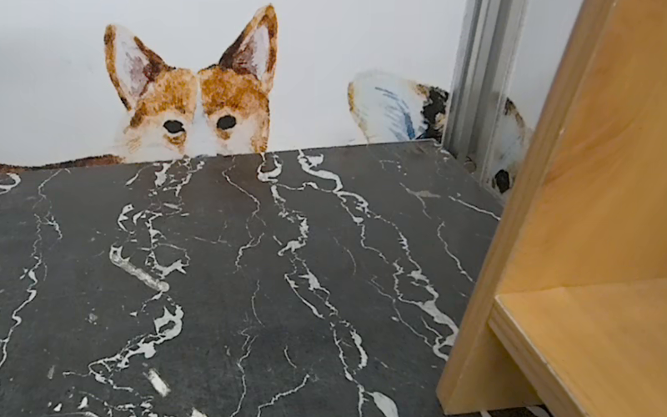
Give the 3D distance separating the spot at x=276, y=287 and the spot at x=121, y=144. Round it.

Roughly 24cm.

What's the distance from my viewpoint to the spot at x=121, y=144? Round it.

Around 49cm.

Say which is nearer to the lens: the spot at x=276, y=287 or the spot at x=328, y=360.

The nearer one is the spot at x=328, y=360.

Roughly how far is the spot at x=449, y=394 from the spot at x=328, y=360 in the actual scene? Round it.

Looks like 6cm.

